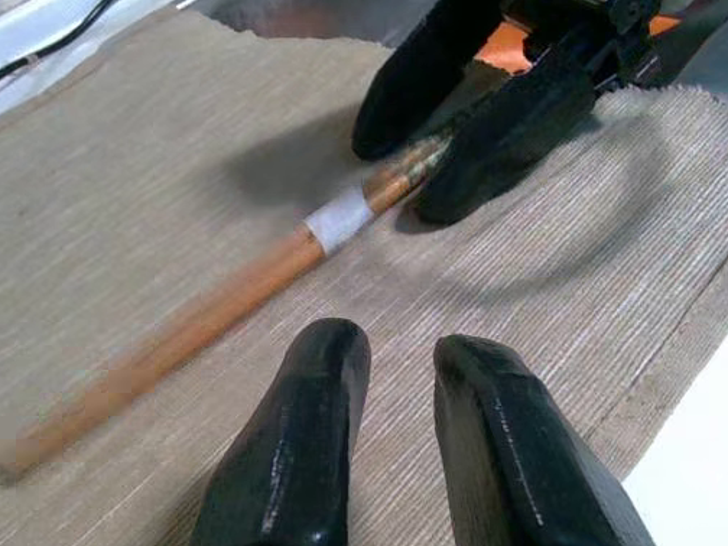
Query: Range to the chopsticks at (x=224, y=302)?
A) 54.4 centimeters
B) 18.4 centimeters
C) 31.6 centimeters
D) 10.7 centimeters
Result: B) 18.4 centimeters
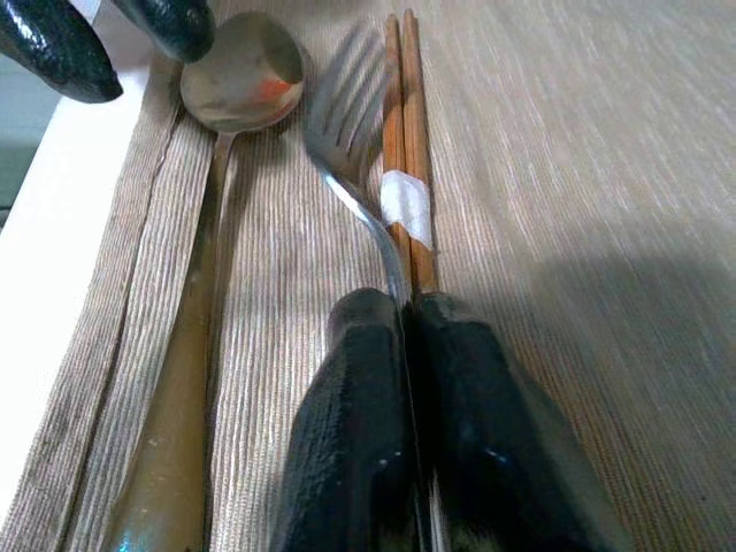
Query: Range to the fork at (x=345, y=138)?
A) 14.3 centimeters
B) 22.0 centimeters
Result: A) 14.3 centimeters
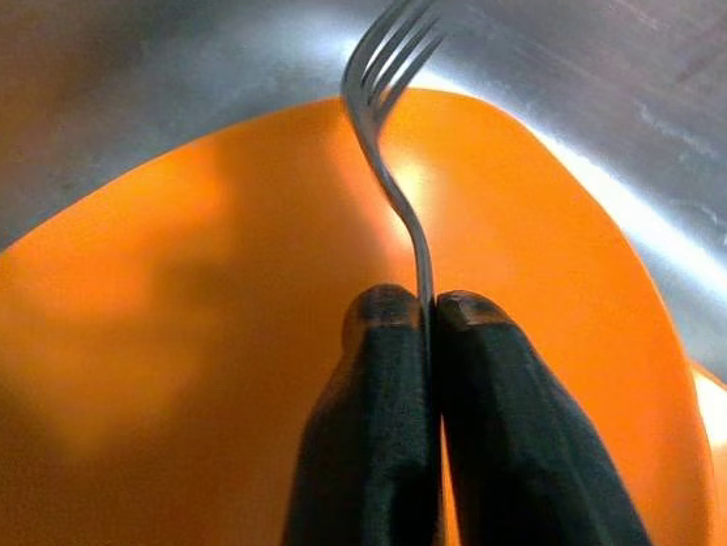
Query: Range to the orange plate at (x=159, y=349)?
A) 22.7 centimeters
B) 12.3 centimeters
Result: B) 12.3 centimeters
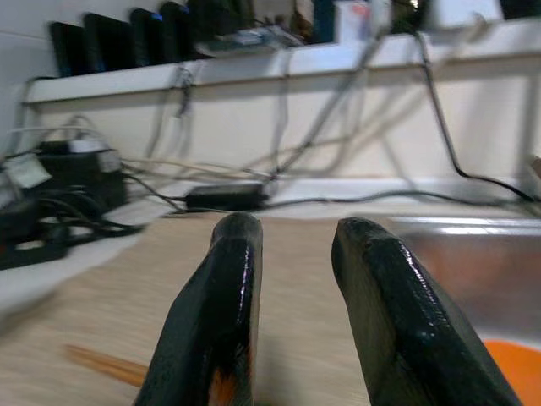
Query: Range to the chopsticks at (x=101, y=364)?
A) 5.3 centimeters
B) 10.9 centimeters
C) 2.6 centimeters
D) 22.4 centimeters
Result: D) 22.4 centimeters
